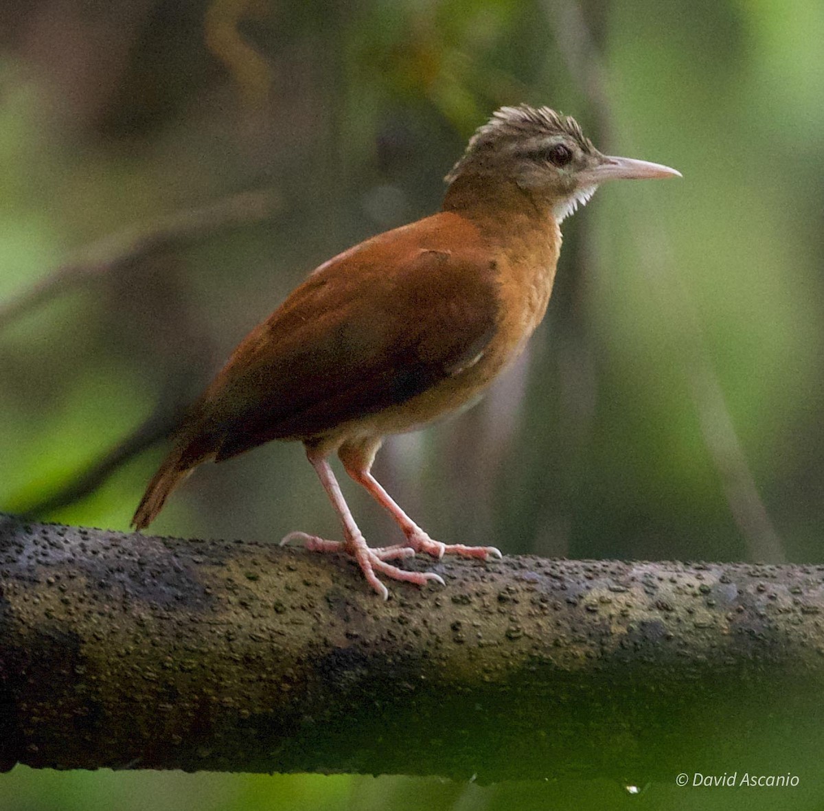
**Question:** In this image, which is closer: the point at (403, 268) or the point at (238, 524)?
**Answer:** point at (403, 268)

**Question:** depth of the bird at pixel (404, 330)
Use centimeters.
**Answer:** 38.9

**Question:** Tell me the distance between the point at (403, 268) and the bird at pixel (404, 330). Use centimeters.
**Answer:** 1.7

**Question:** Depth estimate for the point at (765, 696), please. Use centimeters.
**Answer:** 34.5

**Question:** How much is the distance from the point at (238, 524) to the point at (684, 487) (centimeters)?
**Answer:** 13.1

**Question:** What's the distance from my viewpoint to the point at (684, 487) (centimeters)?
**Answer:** 45.7

